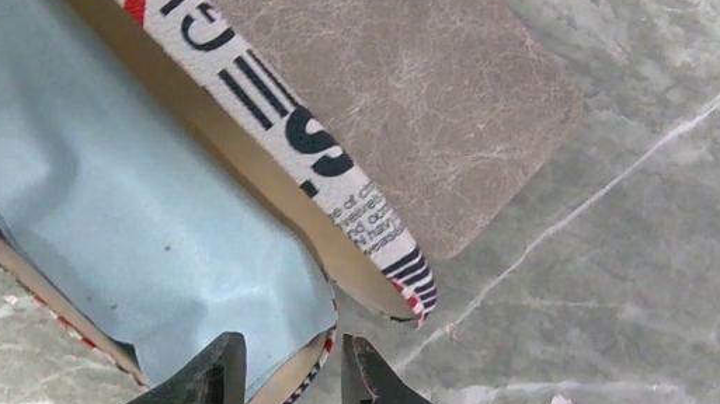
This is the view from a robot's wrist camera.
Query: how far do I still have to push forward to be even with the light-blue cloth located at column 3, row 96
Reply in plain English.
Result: The light-blue cloth is 2.4 inches ahead.
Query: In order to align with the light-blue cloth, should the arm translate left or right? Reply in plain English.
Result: Confirmed: left.
